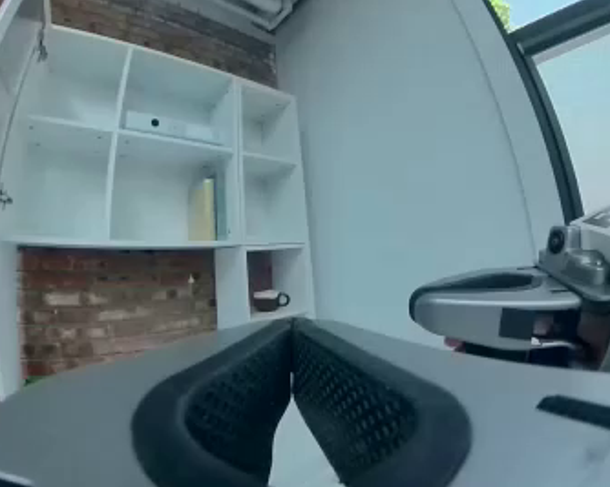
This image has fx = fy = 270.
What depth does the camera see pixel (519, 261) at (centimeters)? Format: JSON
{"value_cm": 72.7}
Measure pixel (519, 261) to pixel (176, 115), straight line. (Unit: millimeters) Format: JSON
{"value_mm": 1373}
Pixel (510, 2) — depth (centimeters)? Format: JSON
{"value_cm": 76.2}
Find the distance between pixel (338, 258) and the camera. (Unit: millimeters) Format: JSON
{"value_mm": 1230}
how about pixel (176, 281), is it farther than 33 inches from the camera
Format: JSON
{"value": true}
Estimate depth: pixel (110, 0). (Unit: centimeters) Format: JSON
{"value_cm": 84.4}
